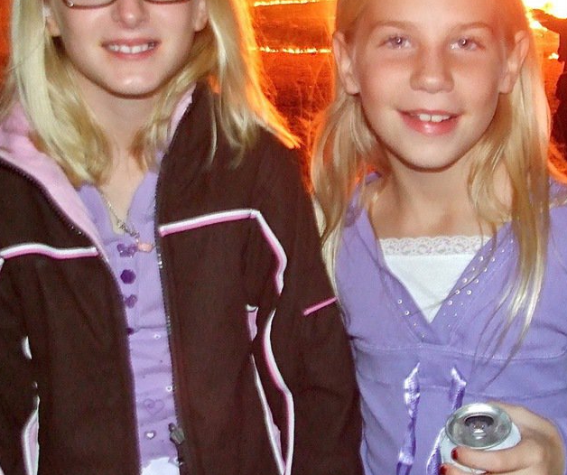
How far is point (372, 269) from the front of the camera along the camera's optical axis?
2.21 m

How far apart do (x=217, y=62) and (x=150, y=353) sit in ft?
2.37

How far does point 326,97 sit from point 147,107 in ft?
36.9

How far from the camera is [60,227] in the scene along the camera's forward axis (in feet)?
6.73

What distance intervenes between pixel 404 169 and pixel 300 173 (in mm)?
277

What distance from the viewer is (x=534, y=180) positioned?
85.1 inches

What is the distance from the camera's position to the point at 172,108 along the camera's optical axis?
2284 mm

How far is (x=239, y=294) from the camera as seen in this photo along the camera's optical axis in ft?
6.95

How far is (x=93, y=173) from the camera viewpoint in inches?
87.9

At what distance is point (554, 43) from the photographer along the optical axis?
20.3 metres

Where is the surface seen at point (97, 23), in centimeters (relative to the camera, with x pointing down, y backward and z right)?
(-47, -216, -41)

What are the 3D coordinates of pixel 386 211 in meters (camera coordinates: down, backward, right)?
(-0.06, -2.37, 0.26)

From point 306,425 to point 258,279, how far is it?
337mm

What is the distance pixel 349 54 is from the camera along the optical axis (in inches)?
91.5

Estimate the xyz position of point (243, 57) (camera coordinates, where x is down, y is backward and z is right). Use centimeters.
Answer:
(-44, -237, -10)

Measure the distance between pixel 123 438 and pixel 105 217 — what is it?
1.63ft

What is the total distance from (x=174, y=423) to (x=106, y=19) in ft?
2.98

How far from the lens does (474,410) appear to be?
1.77m
